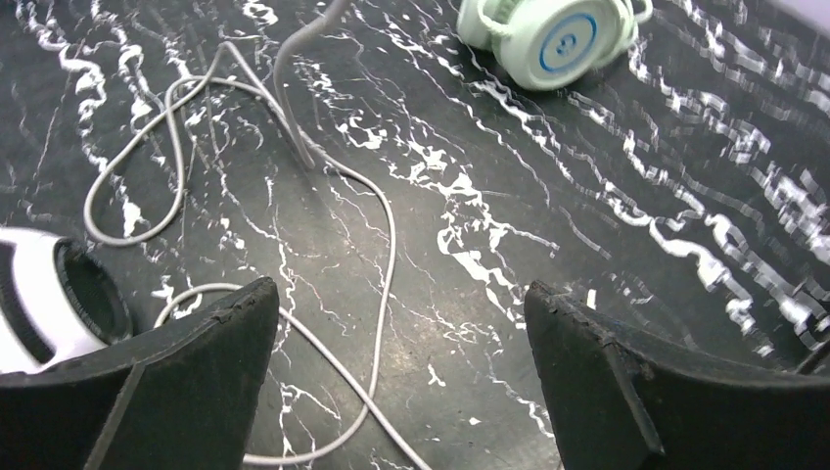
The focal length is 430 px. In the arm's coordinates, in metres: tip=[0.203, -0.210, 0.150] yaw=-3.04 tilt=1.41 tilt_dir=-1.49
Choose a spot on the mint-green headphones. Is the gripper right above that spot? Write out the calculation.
Mint-green headphones: pixel (551, 38)
Where the gripper would land: (382, 373)
Error right in the image ≈ 0.126 m
Error up in the image ≈ 0.252 m
Image right, in the arm's axes = (cos(yaw), sin(yaw)) = (cos(-3.04), sin(-3.04)) = (-0.995, -0.101)
Image up, in the arm's axes = (-sin(yaw), cos(yaw)) = (0.101, -0.995)
Move = error right × image right + error up × image up = 0.126 × (-0.995, -0.101) + 0.252 × (0.101, -0.995) = (-0.100, -0.263) m
New position = tip + move = (0.203, -0.210) + (-0.100, -0.263) = (0.103, -0.473) m
Distance to move = √((-0.100)² + (-0.263)²) = 0.281 m
Lined up (within 0.02 m)? 0.281 ≥ 0.02, so no
